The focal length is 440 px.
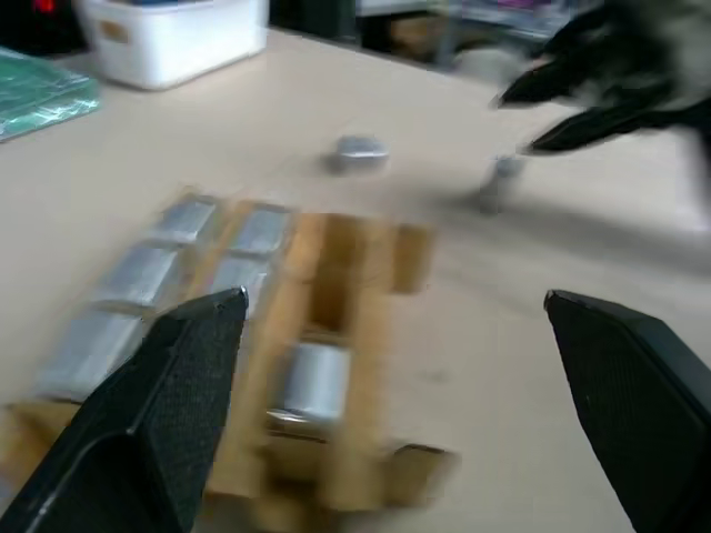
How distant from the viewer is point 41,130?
404 millimetres

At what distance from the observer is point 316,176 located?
15.47 inches

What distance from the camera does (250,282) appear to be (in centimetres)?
20.9

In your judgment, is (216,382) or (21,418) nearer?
(216,382)

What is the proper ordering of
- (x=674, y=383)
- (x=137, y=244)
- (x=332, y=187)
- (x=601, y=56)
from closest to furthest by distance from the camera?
1. (x=674, y=383)
2. (x=137, y=244)
3. (x=601, y=56)
4. (x=332, y=187)

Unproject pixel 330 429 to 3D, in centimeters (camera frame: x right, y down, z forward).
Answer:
(-0.9, 5.7, 15.7)

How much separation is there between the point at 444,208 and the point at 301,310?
201 mm

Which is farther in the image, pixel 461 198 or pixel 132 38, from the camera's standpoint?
pixel 132 38

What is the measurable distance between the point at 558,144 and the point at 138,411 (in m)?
0.296

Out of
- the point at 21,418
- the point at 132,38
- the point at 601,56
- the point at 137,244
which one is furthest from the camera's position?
the point at 132,38

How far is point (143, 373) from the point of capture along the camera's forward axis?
64mm

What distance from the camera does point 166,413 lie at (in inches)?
2.47

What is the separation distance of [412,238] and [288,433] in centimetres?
14.4

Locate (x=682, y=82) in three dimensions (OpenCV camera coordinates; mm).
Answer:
(189, -109, 252)

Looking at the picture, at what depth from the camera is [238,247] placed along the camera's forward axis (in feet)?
0.749

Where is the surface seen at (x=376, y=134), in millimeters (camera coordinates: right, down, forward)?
(21, -146, 474)

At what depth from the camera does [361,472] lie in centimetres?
15.1

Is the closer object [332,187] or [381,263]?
[381,263]

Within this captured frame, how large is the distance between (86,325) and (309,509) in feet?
0.374

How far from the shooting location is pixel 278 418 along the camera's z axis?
0.518 ft

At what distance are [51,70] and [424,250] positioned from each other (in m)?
0.441

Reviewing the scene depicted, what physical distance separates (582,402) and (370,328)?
0.130 m

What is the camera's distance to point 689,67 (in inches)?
9.75
